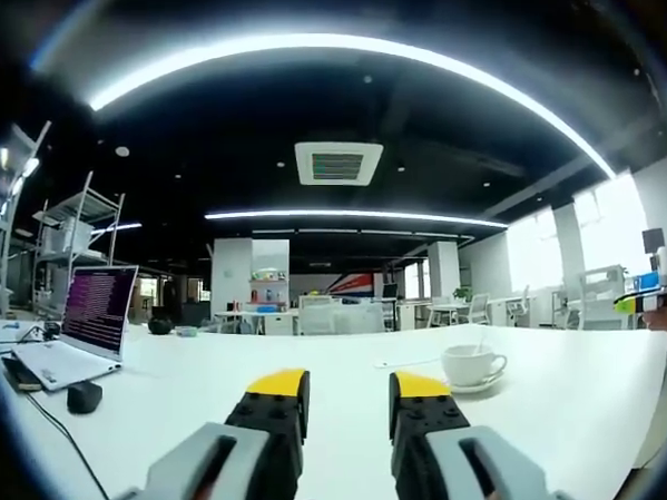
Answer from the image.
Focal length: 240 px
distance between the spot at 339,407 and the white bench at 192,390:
28.2 centimeters
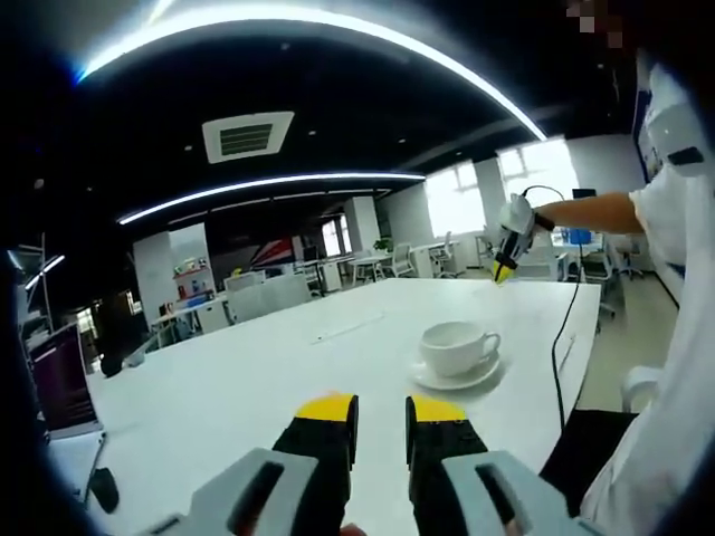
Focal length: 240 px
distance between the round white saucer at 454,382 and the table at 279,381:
33.1 centimeters
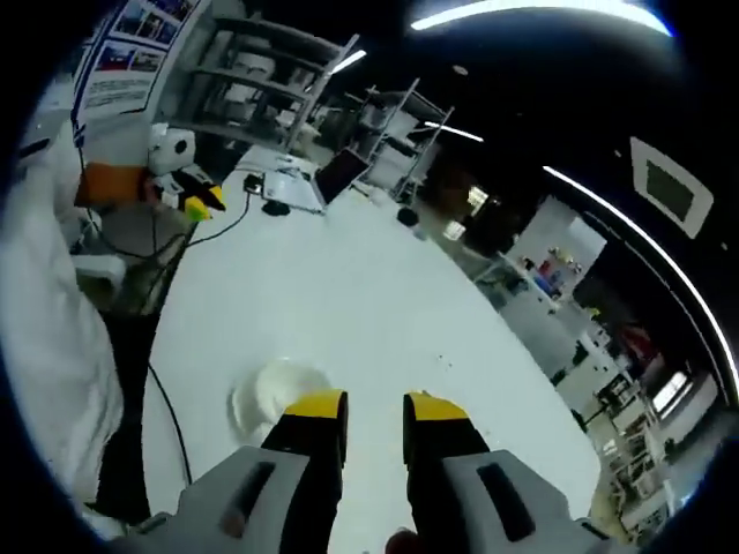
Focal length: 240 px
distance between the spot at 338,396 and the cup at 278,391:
20.2 centimeters
